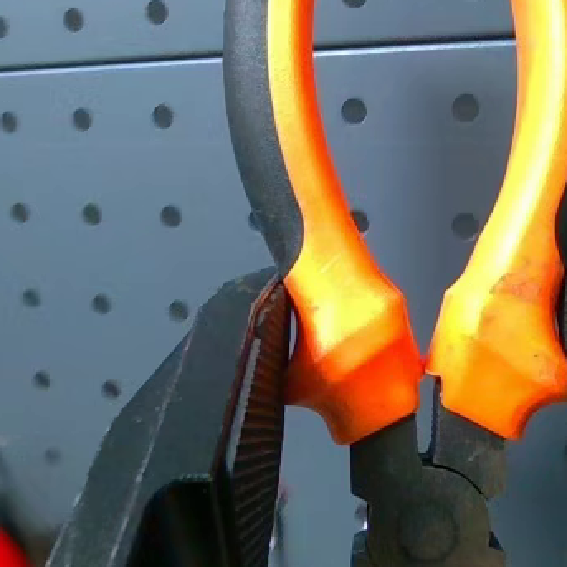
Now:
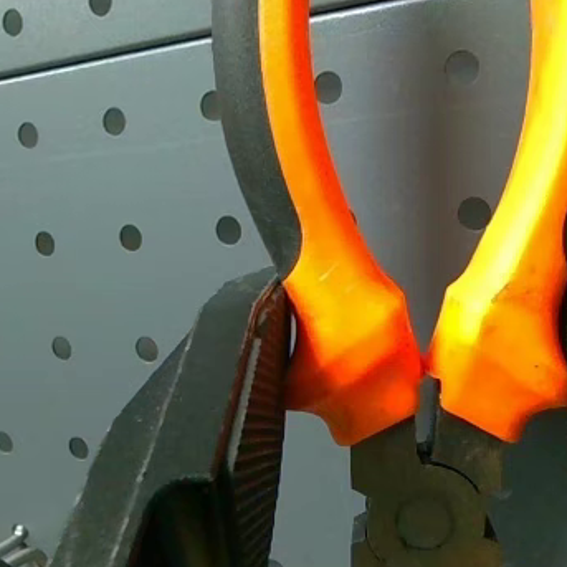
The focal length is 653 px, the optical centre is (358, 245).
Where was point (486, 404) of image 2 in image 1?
moved
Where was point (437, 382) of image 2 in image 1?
on the gripper
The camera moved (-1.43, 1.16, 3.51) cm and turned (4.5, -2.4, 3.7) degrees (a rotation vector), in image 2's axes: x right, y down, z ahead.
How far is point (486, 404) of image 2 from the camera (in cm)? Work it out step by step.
In image 1: it moved, so can't triangulate
Depth ≈ 8.5 cm
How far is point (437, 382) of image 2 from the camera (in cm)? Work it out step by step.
In image 1: it moves with the camera, so can't triangulate
Depth ≈ 8.8 cm
